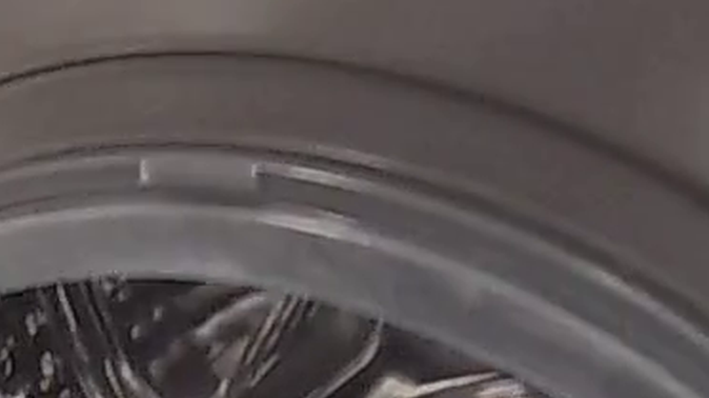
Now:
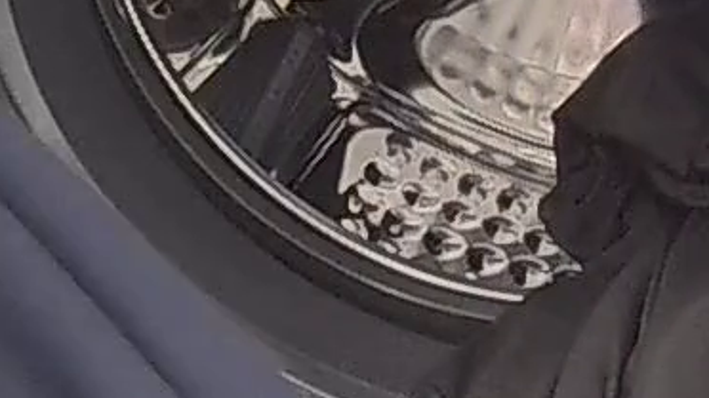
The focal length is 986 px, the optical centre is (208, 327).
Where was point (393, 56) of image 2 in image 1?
out of view
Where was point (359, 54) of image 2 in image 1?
out of view
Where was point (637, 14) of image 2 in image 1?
out of view
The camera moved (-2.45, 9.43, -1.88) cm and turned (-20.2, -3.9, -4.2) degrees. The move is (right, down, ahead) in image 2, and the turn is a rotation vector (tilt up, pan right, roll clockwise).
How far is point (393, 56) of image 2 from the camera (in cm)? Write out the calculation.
Same point in image 1: out of view, so can't triangulate
Estimated depth ≈ 61.8 cm
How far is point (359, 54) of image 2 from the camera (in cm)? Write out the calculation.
Same point in image 1: out of view, so can't triangulate
Estimated depth ≈ 62.8 cm
